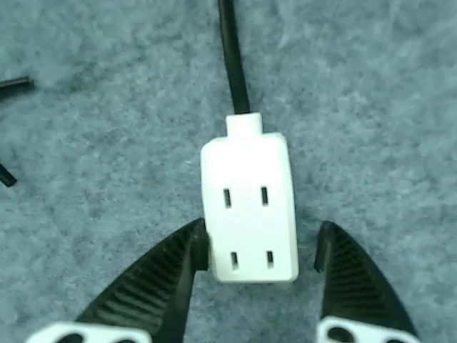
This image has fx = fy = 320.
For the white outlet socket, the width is 3.0 centimetres.
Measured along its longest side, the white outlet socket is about 5.7 centimetres.
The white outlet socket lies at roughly 10.4 centimetres from the camera.
